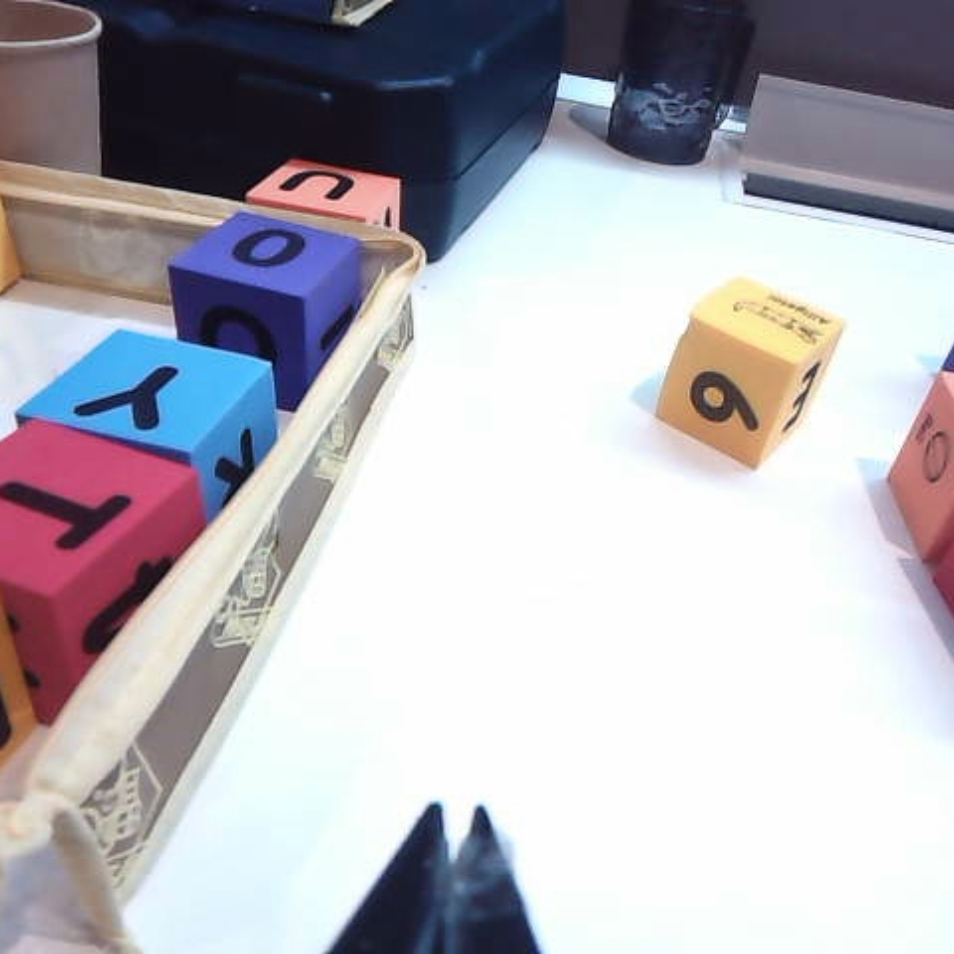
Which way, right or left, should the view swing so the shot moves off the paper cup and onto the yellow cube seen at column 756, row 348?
Right.
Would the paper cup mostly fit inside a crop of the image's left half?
Yes.
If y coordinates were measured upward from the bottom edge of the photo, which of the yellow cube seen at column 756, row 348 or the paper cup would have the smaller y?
The yellow cube.
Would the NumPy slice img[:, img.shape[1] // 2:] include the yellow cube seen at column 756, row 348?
Yes.
